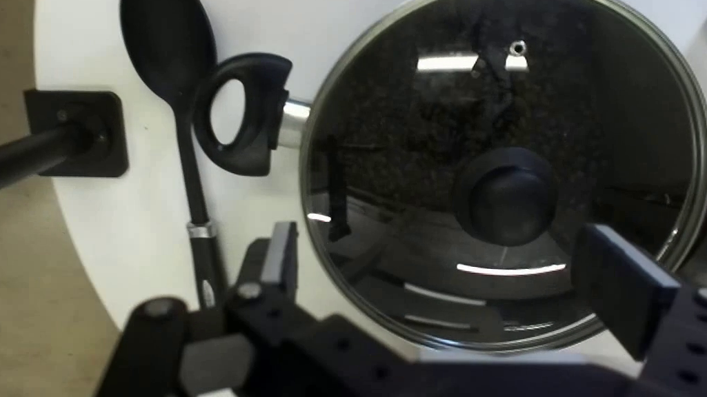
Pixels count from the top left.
So how far away from us is the ladle seen at <171, 52> in this picture? Roughly is fine. Tell me briefly.
=> Approximately 38 cm.
Please estimate how far the dark rounded knob seen at <512, 205> lies from the ladle seen at <171, 52>. Roughly is fine. Tell me briefly.
=> About 28 cm.
What distance separates the point at <103, 362> from the camera? Roughly is fine. Answer in a sentence.
=> The camera is 138 cm from the point at <103, 362>.
Camera-to-dark rounded knob seen at <512, 205> range? Roughly is fine. Tell me briefly.
=> 27 cm.
